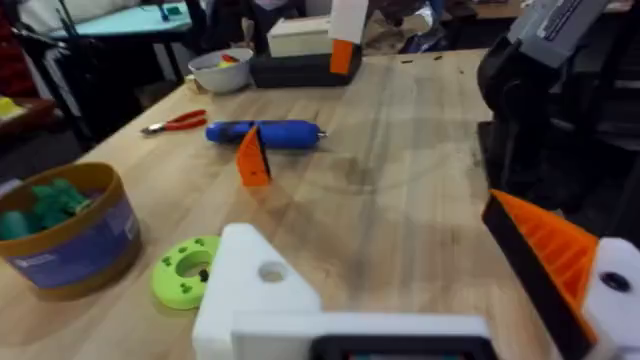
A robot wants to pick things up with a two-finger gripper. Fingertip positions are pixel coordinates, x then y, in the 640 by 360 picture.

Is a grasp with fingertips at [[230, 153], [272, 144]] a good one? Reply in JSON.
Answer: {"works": true}

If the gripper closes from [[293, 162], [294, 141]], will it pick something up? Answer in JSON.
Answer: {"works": false, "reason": "misses"}

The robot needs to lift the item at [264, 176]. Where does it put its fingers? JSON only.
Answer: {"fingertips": [[233, 146], [270, 153]]}

